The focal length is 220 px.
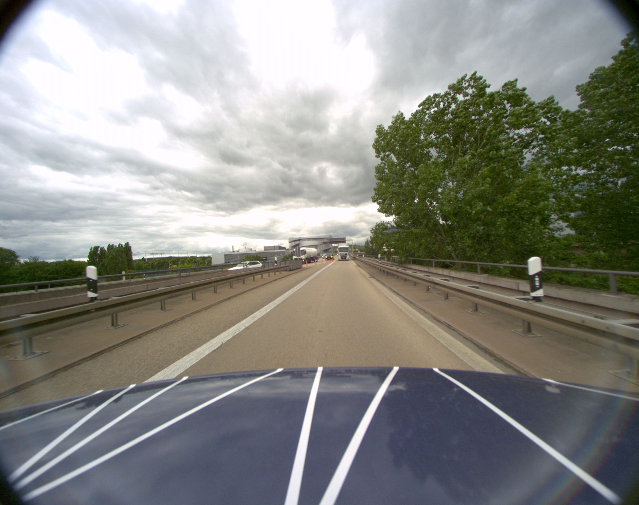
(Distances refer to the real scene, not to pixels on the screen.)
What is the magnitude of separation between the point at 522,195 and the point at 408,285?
5688 mm

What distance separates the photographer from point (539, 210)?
27.8ft

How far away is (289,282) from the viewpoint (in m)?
13.4

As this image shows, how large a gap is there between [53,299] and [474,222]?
59.8 ft

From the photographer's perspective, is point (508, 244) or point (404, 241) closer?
point (508, 244)

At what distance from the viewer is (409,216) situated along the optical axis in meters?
11.9

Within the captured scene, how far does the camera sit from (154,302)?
5.43m

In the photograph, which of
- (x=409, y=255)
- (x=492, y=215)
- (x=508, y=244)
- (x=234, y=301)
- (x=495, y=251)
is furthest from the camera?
(x=409, y=255)

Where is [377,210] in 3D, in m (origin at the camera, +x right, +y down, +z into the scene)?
(3.88, -3.01, 15.28)

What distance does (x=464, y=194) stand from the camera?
33.4 feet

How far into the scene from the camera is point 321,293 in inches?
368

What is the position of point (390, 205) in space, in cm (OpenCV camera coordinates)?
(410, -293, 1318)

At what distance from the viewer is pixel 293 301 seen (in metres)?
7.98

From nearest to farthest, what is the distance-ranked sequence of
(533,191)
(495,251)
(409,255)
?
(533,191), (495,251), (409,255)

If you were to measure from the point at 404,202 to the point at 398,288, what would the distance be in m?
5.18

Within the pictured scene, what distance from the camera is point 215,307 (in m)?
7.02

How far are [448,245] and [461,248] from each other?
4.15ft

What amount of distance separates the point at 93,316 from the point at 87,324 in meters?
0.15

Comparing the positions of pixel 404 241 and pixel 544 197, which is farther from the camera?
pixel 404 241

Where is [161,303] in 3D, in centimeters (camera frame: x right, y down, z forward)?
(-391, 119, 552)

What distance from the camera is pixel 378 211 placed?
15.3 m

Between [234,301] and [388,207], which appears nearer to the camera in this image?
[234,301]

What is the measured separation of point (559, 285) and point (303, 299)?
15.8m
